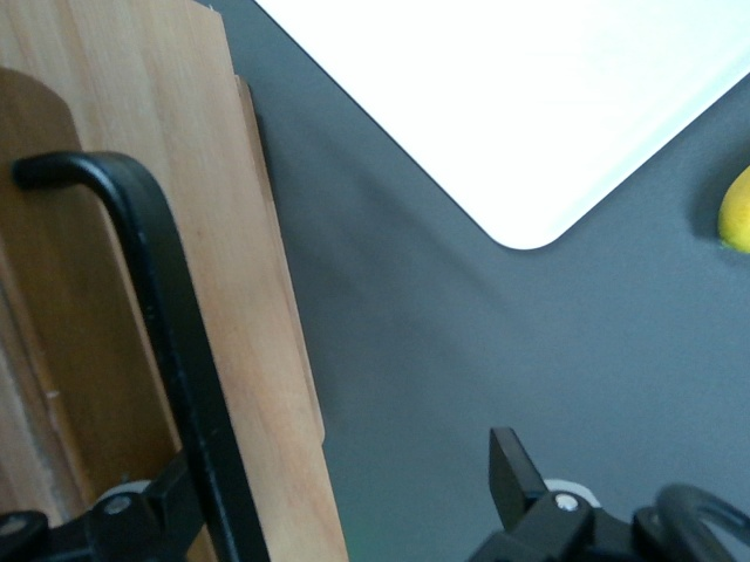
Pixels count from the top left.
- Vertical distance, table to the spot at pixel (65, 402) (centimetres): 28
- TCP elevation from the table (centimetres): 23
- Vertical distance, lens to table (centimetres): 36
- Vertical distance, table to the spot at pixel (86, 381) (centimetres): 28
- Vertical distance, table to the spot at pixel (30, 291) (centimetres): 28
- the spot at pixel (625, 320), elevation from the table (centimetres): 0
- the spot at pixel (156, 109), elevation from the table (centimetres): 22
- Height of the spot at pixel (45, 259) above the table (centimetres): 28
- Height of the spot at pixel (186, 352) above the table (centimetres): 28
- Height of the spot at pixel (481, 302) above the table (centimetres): 0
